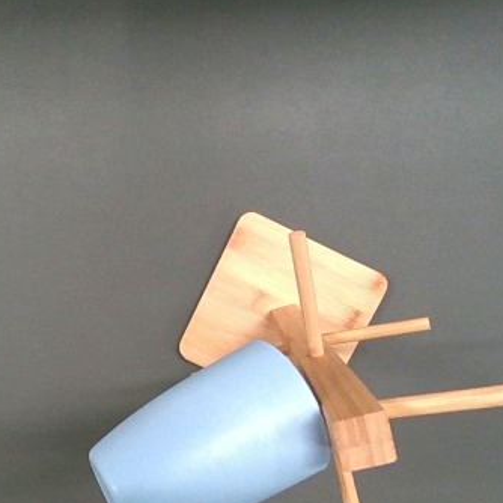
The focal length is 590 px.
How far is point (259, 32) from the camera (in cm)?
54.6
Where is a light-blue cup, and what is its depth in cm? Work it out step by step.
Location: (235, 434)
Edge pixels: (106, 497), (312, 394)
Apparent size = sqrt((312 - 106)^2 + (497 - 394)^2) = 230 px
True size: about 11.1 cm
Distance = focal length * true size / apparent size = 590 * 11.1 / 230 = 28.5 cm
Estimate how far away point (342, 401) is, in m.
0.284
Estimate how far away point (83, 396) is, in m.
0.620
